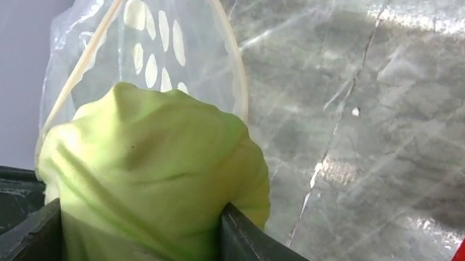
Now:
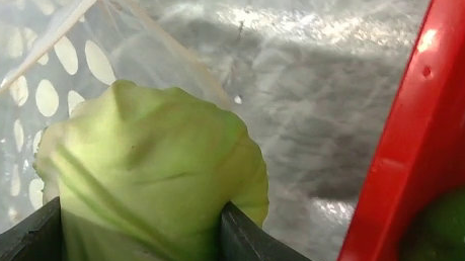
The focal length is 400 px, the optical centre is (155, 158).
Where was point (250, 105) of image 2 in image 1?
[368, 119]
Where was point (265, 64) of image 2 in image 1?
[392, 76]
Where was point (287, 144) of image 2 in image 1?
[403, 165]
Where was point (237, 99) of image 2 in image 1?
[355, 111]
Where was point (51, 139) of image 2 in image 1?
moved
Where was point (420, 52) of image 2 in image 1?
out of view
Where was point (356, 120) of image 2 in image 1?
out of view
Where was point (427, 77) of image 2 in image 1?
out of view
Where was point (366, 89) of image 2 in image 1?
out of view
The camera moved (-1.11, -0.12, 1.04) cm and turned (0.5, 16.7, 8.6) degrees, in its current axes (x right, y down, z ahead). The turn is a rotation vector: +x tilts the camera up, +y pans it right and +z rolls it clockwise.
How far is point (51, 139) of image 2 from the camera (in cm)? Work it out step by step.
In image 1: it moved, so can't triangulate
Depth by eye ~ 13.4 cm
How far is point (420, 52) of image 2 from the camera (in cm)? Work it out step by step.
In image 1: out of view, so can't triangulate
Depth by eye ~ 13.7 cm
